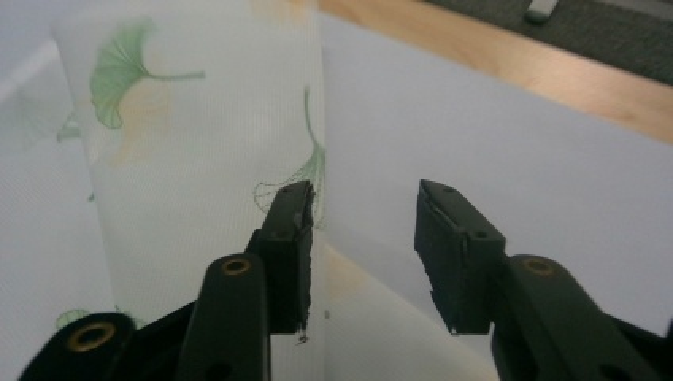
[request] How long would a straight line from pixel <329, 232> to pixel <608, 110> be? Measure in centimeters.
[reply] 15.4 centimeters.
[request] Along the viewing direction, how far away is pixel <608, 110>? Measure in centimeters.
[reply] 17.2 centimeters.
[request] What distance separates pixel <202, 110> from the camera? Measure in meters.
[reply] 0.179 meters.
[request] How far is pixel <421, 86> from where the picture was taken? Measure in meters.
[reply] 0.177 meters.
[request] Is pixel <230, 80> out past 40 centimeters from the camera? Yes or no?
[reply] No.
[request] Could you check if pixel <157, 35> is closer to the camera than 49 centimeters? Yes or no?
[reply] Yes.
